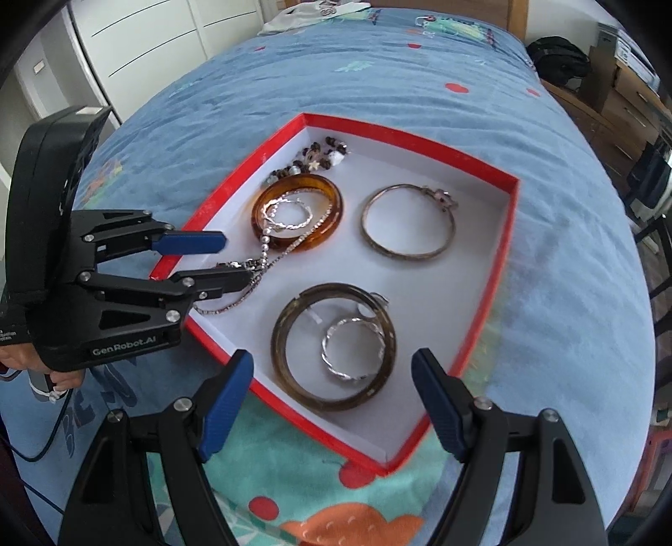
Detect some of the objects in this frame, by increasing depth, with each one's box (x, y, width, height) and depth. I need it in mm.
- red and white box: [151, 113, 368, 362], 152 mm
- thin metal bracelet: [321, 292, 69, 90], 155 mm
- amber bangle: [271, 283, 125, 128], 162 mm
- thin metal bracelet: [360, 184, 98, 77], 182 mm
- thin metal bracelet: [261, 192, 52, 39], 198 mm
- amber bangle: [251, 173, 93, 79], 209 mm

